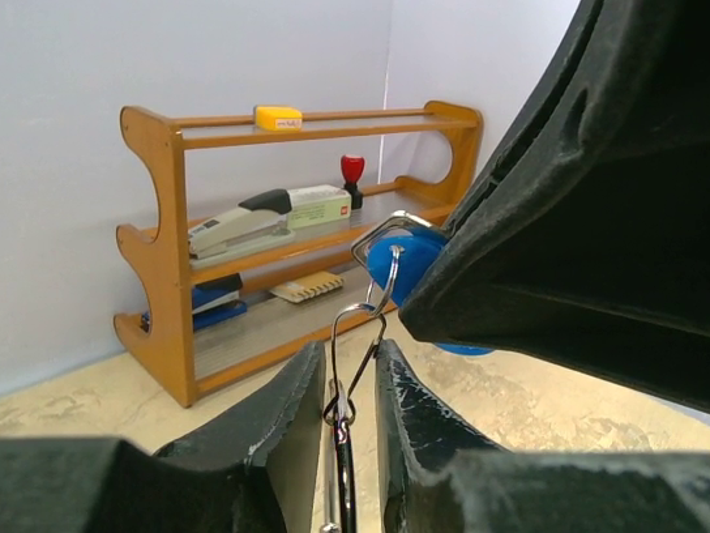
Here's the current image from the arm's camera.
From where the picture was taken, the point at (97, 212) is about 61 centimeters away.
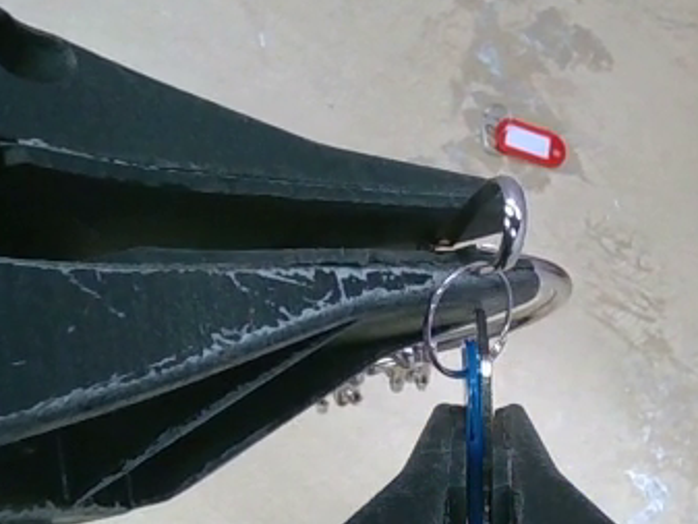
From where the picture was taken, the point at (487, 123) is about 50 centimeters away.
